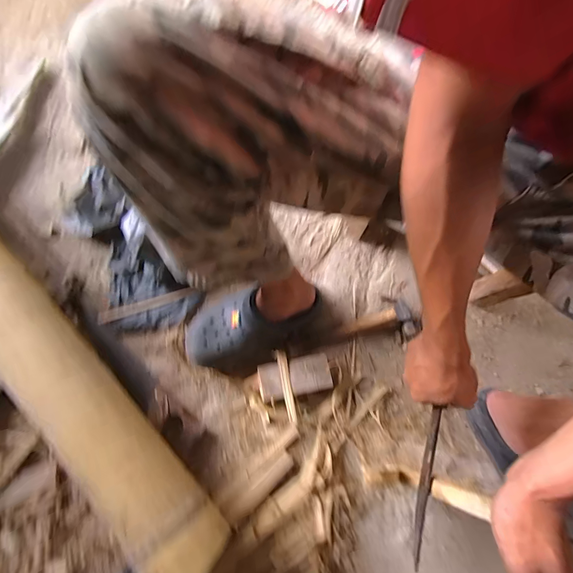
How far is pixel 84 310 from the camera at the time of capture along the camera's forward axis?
0.662 m

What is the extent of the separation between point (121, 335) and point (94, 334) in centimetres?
5.6

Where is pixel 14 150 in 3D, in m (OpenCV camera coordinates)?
(-0.603, -0.301, 0.729)

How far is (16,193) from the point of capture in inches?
28.31

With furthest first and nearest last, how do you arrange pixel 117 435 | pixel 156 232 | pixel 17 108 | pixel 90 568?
pixel 17 108
pixel 90 568
pixel 117 435
pixel 156 232

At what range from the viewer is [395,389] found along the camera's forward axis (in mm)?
627

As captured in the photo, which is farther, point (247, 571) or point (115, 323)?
point (115, 323)

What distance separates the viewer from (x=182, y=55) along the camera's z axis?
0.248 m

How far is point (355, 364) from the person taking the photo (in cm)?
64.1

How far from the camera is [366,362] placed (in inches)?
25.34

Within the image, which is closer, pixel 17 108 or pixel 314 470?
pixel 314 470

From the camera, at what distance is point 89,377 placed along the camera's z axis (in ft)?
1.703

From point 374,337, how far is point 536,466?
37.1 cm

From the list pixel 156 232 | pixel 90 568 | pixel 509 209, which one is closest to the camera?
pixel 509 209

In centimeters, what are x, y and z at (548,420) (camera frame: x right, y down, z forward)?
(37.6, 19.2, 47.2)

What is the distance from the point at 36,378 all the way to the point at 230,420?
0.306 metres

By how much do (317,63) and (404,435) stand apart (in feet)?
1.944

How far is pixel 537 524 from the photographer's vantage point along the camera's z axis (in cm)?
27.9

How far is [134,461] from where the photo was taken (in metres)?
0.468

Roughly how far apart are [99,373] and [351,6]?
0.578 metres

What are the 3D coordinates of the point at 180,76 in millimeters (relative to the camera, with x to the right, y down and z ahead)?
(-81, -160, 250)

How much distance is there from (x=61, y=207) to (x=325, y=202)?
64.5 cm

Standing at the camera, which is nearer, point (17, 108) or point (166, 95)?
point (166, 95)
